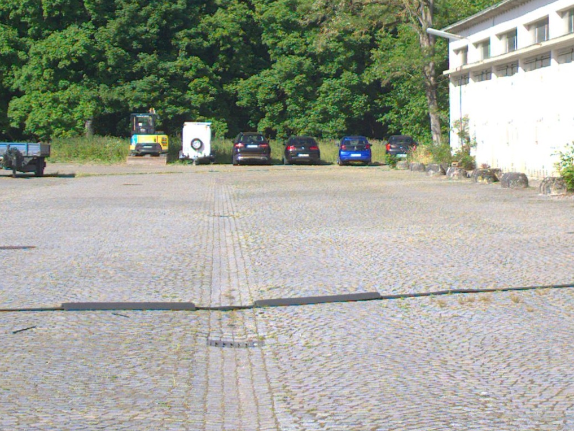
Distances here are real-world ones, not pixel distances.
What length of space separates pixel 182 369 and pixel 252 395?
4.56 feet

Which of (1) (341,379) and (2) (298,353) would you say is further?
(2) (298,353)

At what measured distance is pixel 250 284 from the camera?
20.3m

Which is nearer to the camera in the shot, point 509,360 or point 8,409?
point 8,409

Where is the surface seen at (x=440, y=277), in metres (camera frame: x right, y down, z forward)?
(1.56, 0.63, 19.71)

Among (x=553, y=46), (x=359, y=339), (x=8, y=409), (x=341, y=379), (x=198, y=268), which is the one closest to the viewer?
(x=8, y=409)

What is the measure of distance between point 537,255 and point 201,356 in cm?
934

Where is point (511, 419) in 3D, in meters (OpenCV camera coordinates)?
(1.19, 1.08, 10.29)

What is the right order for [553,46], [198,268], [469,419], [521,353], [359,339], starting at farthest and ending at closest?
[553,46]
[198,268]
[359,339]
[521,353]
[469,419]

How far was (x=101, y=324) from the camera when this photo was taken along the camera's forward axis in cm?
1599

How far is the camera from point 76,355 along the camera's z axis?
45.2 feet

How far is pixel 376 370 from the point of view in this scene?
12.8 metres

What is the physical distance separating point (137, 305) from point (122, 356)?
3667 millimetres

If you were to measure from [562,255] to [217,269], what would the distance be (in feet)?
13.1

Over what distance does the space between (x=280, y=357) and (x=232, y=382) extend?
144cm

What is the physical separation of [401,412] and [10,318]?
6.34 meters

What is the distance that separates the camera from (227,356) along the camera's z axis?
551 inches

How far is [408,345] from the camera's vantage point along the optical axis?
14.3 m

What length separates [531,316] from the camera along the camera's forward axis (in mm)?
15935

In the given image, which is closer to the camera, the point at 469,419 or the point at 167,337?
the point at 469,419

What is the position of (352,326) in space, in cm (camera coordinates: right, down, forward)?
(53, 90, 1587)

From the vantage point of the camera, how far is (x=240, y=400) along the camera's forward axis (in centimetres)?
1172

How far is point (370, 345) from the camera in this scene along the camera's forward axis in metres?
14.4
